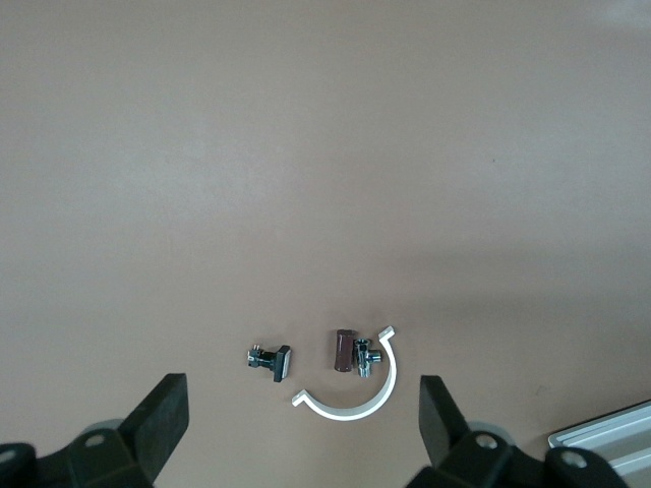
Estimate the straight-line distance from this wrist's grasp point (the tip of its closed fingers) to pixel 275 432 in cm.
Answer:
55.0

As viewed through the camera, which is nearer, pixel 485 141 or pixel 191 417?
pixel 485 141

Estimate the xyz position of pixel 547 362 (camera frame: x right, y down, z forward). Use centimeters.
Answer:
(35.9, 18.7, 64.1)

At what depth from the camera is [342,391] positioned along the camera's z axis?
0.65 m

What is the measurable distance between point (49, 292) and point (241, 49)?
19.29 inches

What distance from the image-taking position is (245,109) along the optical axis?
0.60 metres

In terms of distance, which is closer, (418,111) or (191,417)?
(418,111)

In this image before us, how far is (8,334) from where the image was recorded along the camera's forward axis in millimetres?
633

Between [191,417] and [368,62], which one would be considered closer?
[368,62]

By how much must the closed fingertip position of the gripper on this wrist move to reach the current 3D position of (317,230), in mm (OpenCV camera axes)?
(-7, -91, 456)

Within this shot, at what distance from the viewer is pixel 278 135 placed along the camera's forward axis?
60.5cm

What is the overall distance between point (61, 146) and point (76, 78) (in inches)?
4.18

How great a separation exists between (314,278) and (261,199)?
0.486 ft

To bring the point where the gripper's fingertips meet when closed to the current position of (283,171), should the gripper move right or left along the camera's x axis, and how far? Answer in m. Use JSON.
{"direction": "left", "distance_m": 0.060}

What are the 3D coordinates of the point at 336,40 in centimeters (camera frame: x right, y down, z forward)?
(1.1, -31.4, 59.1)

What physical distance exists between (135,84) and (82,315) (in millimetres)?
374

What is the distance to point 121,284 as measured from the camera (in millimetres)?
627

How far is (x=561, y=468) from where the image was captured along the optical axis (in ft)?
0.31

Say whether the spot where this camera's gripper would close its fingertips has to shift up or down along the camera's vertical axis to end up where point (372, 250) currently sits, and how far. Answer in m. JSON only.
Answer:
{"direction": "up", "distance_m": 0.059}

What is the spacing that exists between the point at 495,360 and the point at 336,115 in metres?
0.47

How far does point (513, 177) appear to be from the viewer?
0.61m

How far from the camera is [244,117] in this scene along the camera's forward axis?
60.2cm

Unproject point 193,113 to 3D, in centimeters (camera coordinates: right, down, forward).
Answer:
(-20.7, -20.7, 60.1)

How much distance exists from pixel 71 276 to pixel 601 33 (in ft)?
2.96

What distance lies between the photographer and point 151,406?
123 mm
